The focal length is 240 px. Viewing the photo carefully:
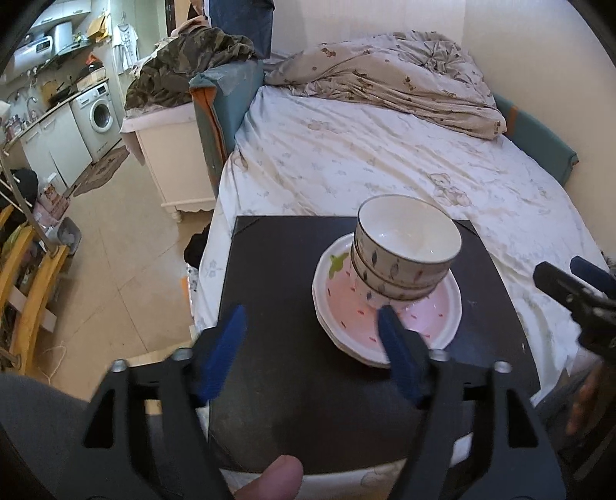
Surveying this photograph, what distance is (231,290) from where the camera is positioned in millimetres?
318

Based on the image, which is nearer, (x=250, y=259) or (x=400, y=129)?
(x=250, y=259)

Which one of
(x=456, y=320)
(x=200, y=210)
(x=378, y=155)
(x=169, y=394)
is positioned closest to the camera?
(x=169, y=394)

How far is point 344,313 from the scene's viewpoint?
10.88 inches

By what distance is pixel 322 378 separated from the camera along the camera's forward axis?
0.248 metres

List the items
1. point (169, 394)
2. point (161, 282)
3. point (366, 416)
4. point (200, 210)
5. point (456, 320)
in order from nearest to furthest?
point (169, 394), point (366, 416), point (456, 320), point (161, 282), point (200, 210)

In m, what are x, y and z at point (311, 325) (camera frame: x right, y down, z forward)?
(0.002, 0.101, 0.292)

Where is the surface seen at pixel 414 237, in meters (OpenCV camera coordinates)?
(0.113, -0.011, 0.238)

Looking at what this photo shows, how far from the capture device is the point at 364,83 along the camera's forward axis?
0.902m

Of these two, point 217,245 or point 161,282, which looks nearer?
point 217,245

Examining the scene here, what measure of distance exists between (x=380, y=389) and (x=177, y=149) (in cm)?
92.8

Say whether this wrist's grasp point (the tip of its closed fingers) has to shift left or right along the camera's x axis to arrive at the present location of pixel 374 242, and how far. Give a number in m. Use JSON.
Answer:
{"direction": "right", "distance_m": 0.057}

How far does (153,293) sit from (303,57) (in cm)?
131.6

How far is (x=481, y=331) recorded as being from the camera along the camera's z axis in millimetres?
280

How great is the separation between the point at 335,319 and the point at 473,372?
206 millimetres

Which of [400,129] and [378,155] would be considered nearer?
[378,155]

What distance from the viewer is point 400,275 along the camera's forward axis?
0.203 metres

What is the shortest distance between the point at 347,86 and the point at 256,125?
1.993 ft

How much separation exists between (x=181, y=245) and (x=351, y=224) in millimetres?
843

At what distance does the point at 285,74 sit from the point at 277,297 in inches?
47.70

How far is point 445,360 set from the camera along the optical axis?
0.221 feet

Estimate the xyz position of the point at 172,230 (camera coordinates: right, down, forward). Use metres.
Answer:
(-0.664, -0.079, 1.011)

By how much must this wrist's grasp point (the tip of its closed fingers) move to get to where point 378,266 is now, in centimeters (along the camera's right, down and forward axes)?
(6.4, -1.7, 8.2)

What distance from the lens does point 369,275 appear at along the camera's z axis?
0.744ft

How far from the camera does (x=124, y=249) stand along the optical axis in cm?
93.4

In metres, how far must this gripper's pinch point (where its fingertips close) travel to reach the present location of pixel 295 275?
0.212

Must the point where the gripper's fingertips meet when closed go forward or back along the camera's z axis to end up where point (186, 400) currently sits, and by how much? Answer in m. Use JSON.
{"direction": "back", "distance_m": 0.079}
